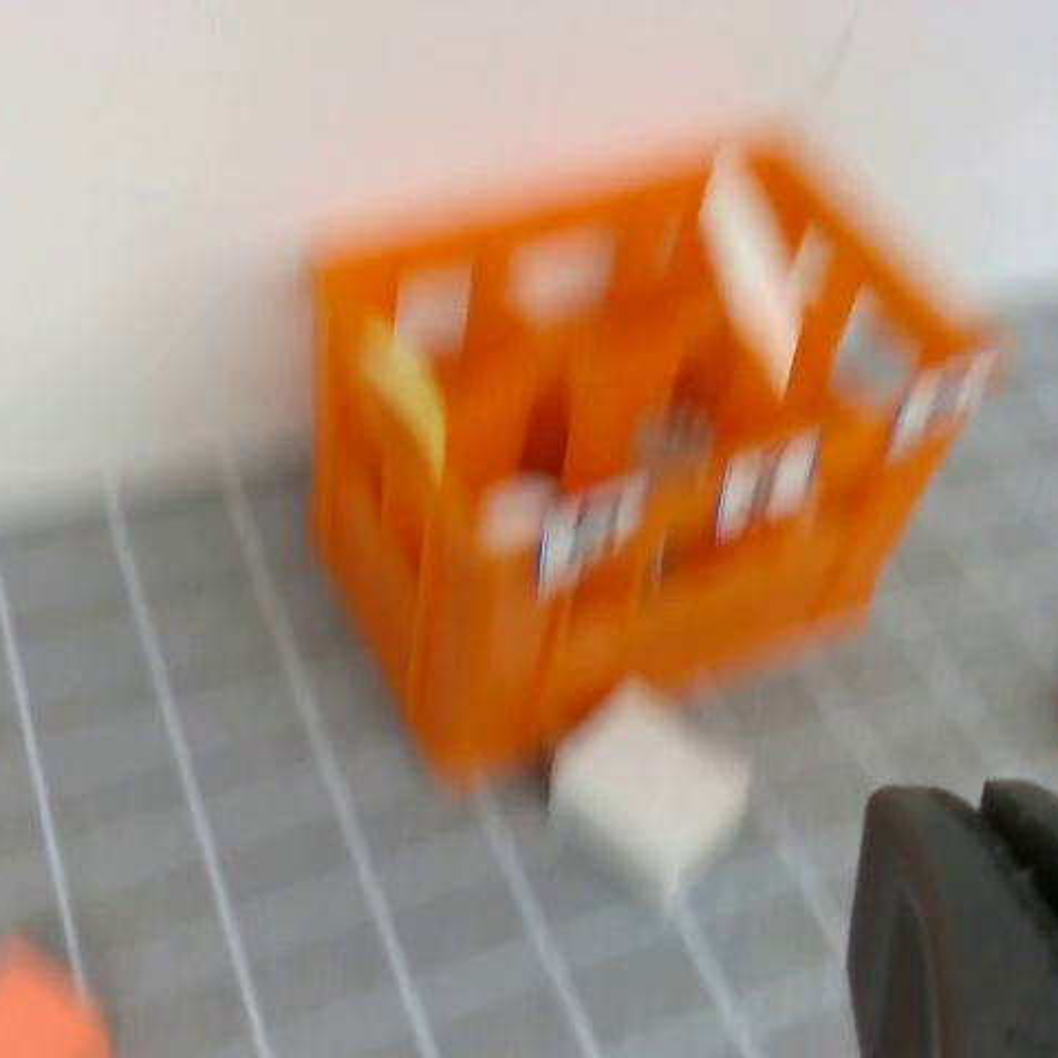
The span of the white cube at (644, 792) from edge to edge is 0.064 metres.
The camera is separated from the orange cube at (18, 1008) by 0.387 metres.
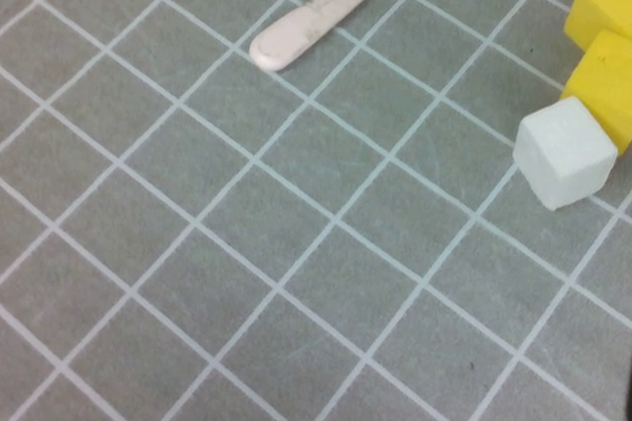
The camera is separated from the white cube at (565, 152) by 0.331 metres.
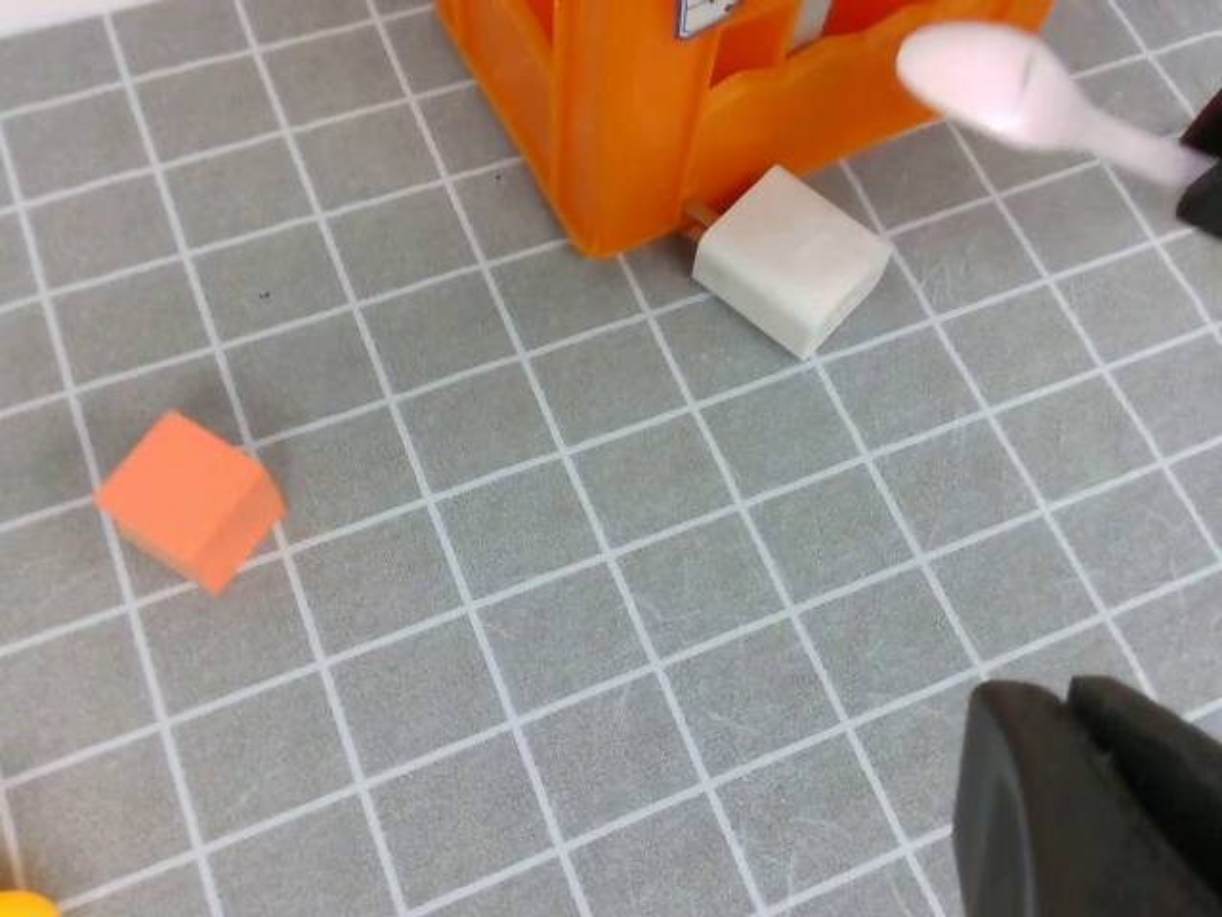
The camera is separated from the spoon at (986, 75) by 0.292 metres.
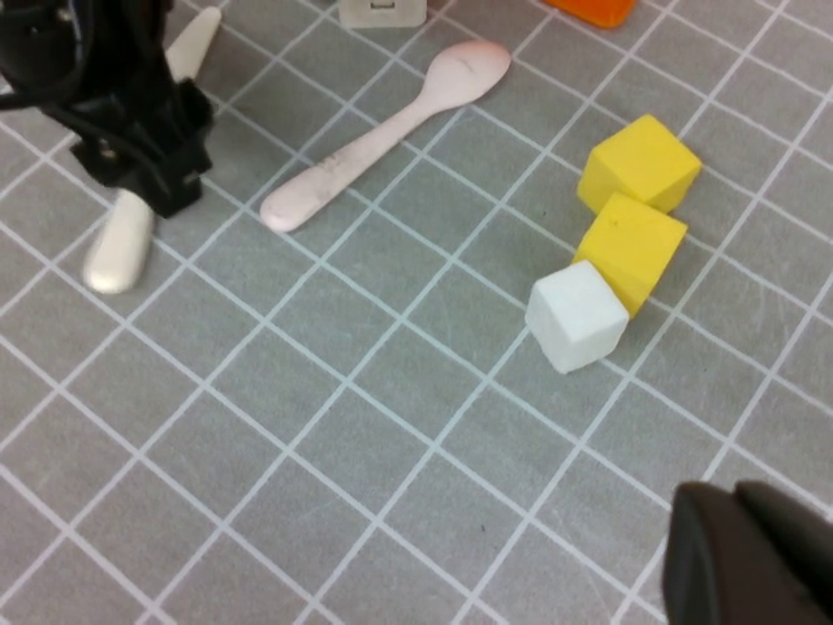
The camera is separated from the spoon at (470, 68) by 0.417 metres.
